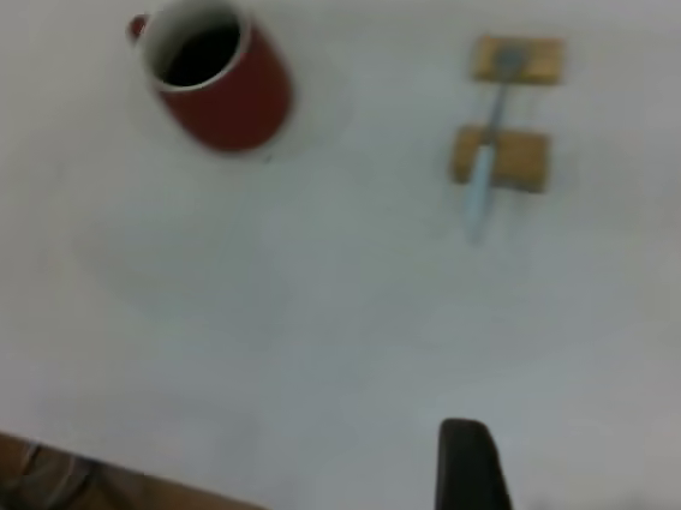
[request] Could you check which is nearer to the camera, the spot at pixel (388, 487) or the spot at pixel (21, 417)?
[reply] The spot at pixel (388, 487) is nearer.
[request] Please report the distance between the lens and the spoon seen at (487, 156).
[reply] 50.1cm.
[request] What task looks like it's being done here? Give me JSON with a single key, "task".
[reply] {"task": "possibly picking up the utensil resting on the wooden blocks, though nothing is being held yet"}
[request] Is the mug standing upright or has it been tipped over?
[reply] The mug is standing upright.
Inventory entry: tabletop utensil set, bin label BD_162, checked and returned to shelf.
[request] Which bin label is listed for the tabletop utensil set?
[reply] BD_162
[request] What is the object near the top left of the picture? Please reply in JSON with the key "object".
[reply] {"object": "red mug"}
